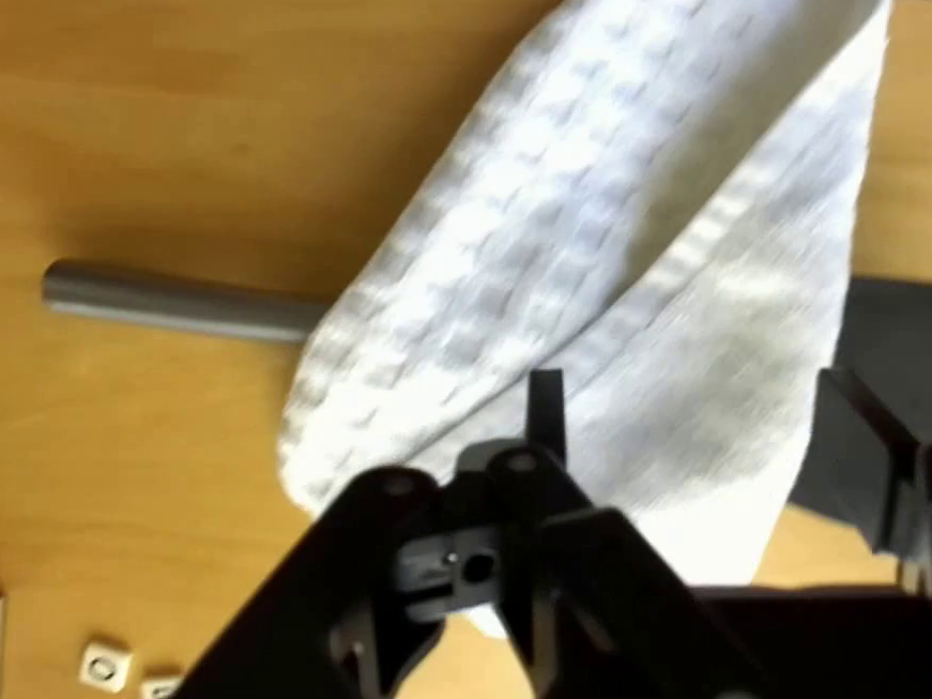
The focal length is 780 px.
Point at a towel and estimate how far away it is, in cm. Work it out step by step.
Pixel: (615, 247)
Endpoints: (419, 188), (848, 267)
Apparent size = √((848 − 419)² + (267 − 188)²) = 436 px
Physical size ≈ 14.7 cm
Depth = focal length × physical size / apparent size = 780 × 14.7 / 436 = 26.3 cm
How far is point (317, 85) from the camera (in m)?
0.297
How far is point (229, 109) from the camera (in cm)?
30.2
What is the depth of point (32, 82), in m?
0.305
